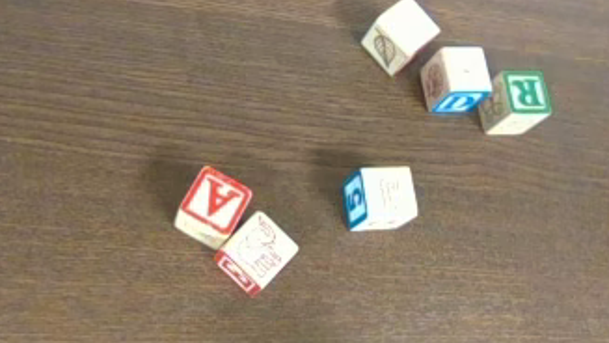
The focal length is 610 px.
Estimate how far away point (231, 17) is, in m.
0.389
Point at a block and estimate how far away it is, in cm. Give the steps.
Pixel: (401, 32)
Endpoints: (375, 58), (421, 12)
Span in the image = sqrt((421 - 375)^2 + (58 - 12)^2) = 65 px
Real span ≈ 3.9 cm
Distance from the camera = focal length * real span / span in the image = 610 * 3.9 / 65 = 36.6 cm
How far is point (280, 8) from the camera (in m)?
0.398
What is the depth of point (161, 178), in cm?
35.0
